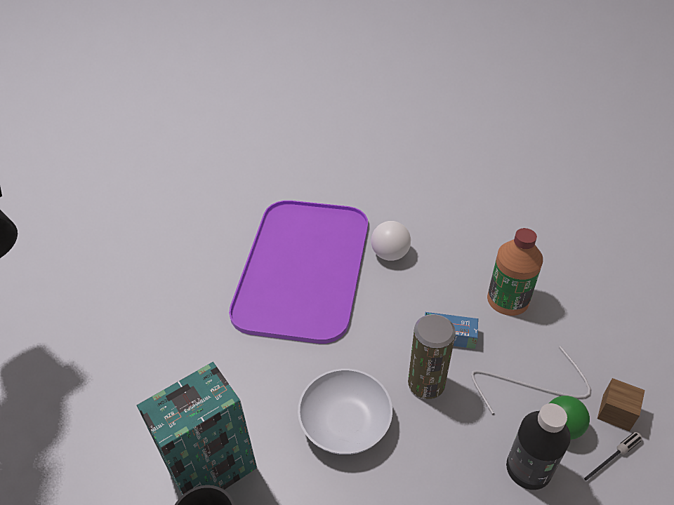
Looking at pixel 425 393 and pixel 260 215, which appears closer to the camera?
pixel 425 393

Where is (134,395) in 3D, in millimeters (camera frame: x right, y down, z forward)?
(-290, 205, 910)

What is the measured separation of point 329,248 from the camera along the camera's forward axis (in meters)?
1.098

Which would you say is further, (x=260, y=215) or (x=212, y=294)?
(x=260, y=215)

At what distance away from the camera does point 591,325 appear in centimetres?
97.9

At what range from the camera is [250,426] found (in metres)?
0.873

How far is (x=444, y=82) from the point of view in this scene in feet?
4.778

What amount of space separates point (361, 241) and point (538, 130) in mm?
493

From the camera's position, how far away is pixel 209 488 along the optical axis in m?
0.705

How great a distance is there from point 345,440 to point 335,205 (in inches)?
18.02

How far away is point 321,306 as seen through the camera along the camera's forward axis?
1.010 meters

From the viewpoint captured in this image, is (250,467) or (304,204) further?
(304,204)

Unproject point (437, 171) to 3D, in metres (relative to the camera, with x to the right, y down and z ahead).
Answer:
(0.195, -0.158, 1.239)

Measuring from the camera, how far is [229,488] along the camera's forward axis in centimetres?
81.4

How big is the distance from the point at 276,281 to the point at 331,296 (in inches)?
3.84

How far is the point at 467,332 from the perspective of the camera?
94.0 cm

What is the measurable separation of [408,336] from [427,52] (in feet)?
2.787
